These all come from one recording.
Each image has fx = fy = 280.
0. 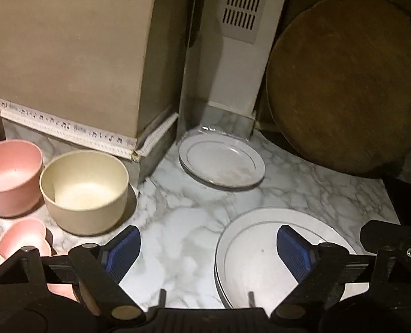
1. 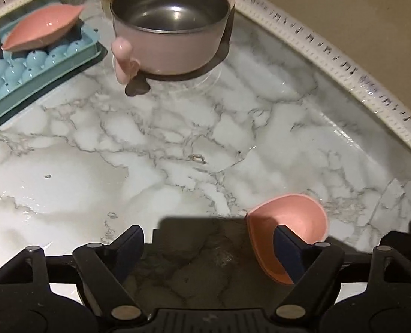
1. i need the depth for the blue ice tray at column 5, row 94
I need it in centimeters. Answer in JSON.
{"result_cm": 21.8}
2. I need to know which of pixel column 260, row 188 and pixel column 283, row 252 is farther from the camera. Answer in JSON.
{"result": "pixel column 260, row 188"}
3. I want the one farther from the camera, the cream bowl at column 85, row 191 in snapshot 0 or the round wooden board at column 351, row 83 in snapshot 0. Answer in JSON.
{"result": "round wooden board"}
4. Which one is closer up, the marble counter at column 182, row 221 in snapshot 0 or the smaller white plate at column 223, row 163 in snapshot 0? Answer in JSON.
{"result": "marble counter"}
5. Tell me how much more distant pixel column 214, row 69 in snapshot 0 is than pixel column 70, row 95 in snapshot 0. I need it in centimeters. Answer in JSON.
{"result_cm": 17.9}
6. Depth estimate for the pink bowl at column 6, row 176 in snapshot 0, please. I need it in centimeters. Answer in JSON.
{"result_cm": 34.6}
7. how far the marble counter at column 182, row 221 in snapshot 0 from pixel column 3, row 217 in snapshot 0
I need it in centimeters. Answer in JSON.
{"result_cm": 24.8}
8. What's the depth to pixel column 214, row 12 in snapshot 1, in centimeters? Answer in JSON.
{"result_cm": 27.9}
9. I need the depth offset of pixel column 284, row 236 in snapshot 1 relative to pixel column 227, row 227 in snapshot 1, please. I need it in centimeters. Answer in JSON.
{"result_cm": -9.6}
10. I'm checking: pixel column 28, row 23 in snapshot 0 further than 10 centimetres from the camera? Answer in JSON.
{"result": true}
